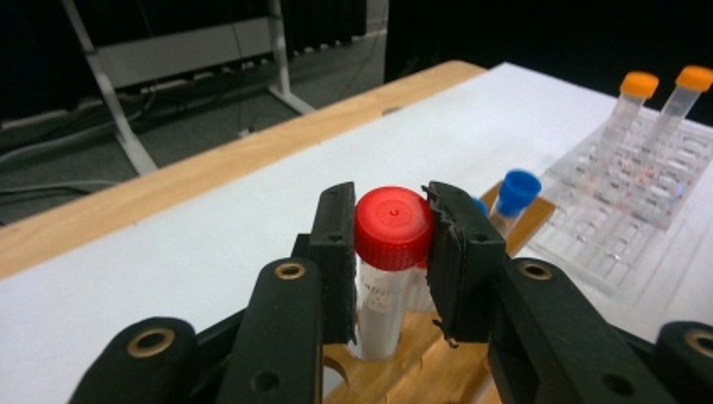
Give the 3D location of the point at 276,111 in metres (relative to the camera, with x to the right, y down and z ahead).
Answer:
(-0.393, -0.445, 1.793)

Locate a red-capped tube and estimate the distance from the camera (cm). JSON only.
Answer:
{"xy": [392, 228], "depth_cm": 8.7}

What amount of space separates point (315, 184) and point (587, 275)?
0.799 feet

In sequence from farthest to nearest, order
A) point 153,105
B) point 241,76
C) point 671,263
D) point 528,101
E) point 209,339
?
point 241,76 → point 153,105 → point 528,101 → point 671,263 → point 209,339

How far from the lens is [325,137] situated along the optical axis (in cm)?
46.7

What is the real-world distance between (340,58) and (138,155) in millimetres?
1438

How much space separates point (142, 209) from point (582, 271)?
394 mm

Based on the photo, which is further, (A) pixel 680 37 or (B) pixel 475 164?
(A) pixel 680 37

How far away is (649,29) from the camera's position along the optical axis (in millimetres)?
775

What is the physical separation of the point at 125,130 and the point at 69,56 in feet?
1.870

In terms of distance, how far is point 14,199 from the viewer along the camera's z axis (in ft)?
4.178

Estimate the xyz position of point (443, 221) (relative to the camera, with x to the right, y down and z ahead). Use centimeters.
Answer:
(2.0, 0.4, 8.3)

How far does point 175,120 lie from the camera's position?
172.0 centimetres

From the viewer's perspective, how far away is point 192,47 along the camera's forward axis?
5.051 ft

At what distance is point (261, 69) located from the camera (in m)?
2.189

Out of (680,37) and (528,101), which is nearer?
(528,101)

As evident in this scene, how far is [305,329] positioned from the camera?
0.056 m

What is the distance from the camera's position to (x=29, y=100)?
1.613 m
